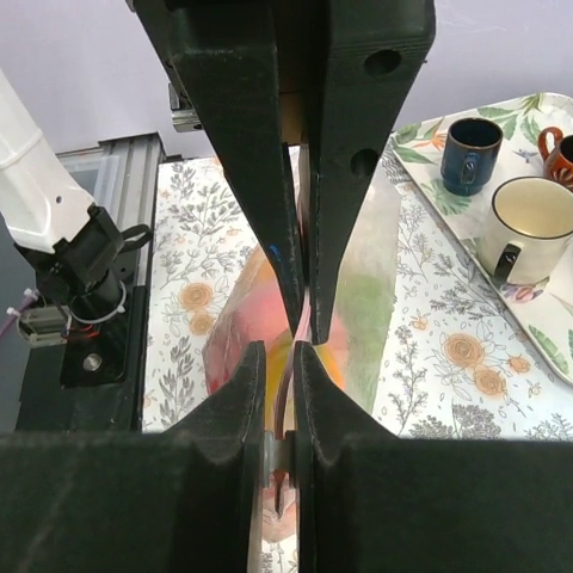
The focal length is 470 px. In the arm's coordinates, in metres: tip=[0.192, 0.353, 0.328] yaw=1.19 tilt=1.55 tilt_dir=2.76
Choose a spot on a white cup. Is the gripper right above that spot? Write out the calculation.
White cup: at (534, 222)
Where the gripper would land: (309, 545)
Error right in the image ≈ 0.247 m
Error up in the image ≈ 0.286 m
Image right, in the arm's axes = (cos(yaw), sin(yaw)) = (cos(1.19), sin(1.19)) = (0.372, 0.928)
Image up, in the arm's axes = (-sin(yaw), cos(yaw)) = (-0.928, 0.372)
Move = error right × image right + error up × image up = 0.247 × (0.372, 0.928) + 0.286 × (-0.928, 0.372) = (-0.174, 0.336) m
Target = tip + move = (0.192, 0.353) + (-0.174, 0.336) = (0.018, 0.689) m
Length of the move = √((-0.174)² + 0.336²) = 0.378 m
Lined up (within 0.02 m)? 0.378 ≥ 0.02, so no
